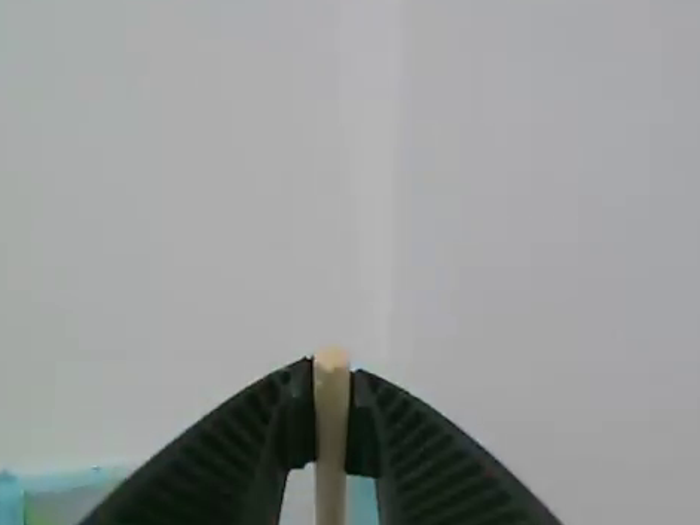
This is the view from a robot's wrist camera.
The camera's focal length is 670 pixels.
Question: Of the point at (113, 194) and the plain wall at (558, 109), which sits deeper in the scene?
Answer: The plain wall at (558, 109)

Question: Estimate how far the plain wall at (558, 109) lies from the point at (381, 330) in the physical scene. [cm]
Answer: Around 16.9 centimeters

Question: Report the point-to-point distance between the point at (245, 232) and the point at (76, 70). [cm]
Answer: Around 11.2 centimeters

